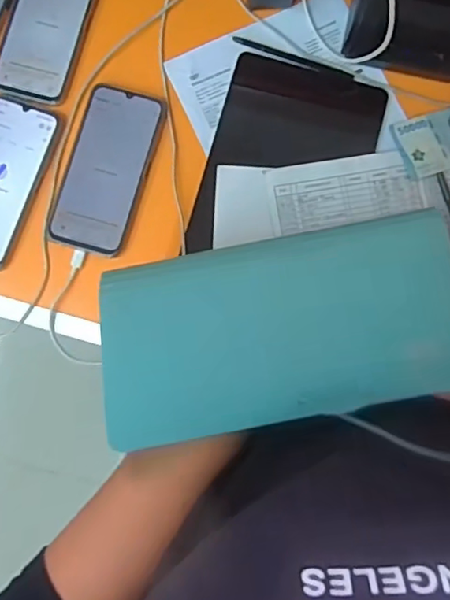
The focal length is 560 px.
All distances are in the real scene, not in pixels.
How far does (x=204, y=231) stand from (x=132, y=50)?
209 mm

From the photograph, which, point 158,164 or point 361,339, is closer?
point 361,339

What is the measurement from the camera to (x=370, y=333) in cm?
43.9

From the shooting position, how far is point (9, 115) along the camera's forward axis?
1.850ft

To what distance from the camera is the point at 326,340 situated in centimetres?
44.5

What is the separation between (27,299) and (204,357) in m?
0.235

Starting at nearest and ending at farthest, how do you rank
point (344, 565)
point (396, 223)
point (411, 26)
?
point (344, 565), point (396, 223), point (411, 26)

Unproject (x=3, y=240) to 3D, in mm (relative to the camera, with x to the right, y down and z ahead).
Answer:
(-222, -63, 573)

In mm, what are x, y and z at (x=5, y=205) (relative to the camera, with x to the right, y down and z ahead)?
(-221, -98, 569)

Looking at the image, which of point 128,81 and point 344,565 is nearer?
point 344,565

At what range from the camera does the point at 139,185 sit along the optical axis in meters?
0.570

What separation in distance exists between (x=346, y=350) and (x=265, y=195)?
0.195 metres

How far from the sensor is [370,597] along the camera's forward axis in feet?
0.804

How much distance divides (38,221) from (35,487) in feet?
3.752

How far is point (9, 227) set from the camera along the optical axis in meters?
0.572

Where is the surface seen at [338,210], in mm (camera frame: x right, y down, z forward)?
(116, -93, 564)

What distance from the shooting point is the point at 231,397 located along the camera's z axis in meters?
0.440

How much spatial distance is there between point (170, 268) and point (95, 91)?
9.62 inches

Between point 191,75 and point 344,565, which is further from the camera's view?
point 191,75

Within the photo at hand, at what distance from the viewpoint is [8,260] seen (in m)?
0.577

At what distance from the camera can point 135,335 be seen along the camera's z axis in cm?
42.5

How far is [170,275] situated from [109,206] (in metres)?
0.166

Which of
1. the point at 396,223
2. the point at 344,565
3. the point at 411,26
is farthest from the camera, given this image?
the point at 411,26
